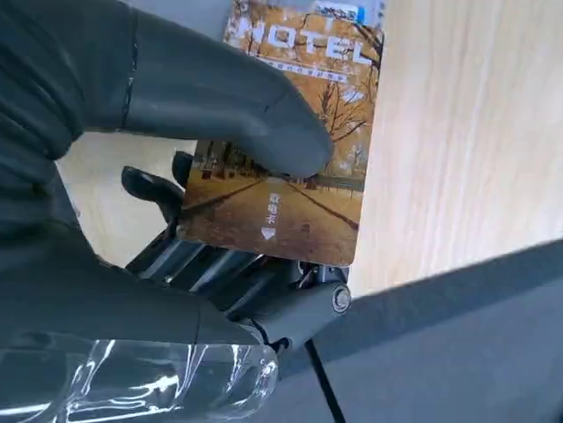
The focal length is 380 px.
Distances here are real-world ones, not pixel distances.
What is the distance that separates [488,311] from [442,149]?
1.80m

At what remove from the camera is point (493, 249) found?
11.14 inches

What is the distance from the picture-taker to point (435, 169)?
0.23 meters

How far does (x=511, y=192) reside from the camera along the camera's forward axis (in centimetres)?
25.8

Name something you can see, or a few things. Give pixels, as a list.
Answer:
- hotel card [297, 202]

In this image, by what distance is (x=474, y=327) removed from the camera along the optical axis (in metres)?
1.74

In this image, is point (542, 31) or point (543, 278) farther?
point (543, 278)

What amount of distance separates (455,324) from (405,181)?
1.72 metres

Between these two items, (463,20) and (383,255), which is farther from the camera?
(383,255)

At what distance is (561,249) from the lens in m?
1.65

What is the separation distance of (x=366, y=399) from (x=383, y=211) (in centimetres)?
182.5

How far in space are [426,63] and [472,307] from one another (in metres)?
1.75

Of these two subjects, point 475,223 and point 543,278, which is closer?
point 475,223

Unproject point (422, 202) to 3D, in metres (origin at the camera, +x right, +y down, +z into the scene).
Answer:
(0.092, -0.006, 0.240)

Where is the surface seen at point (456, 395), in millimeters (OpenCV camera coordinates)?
(966, 1017, 2001)

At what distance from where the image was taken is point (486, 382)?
2025 millimetres

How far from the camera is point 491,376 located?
2.00m

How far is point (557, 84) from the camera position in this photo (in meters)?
0.23
